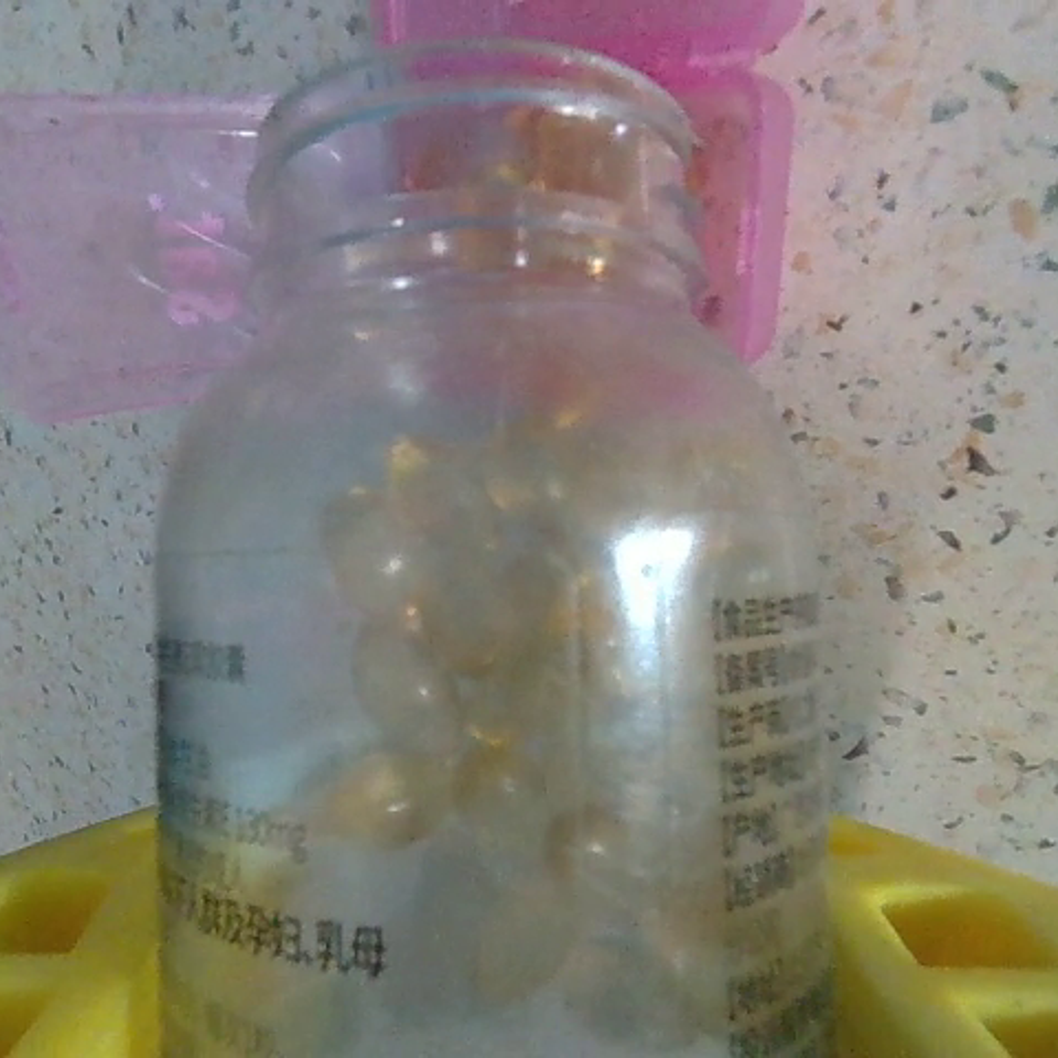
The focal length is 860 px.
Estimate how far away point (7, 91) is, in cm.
14.9
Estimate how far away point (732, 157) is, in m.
0.09
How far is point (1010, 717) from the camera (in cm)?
9.6
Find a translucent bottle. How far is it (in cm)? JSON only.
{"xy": [497, 783], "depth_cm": 4.6}
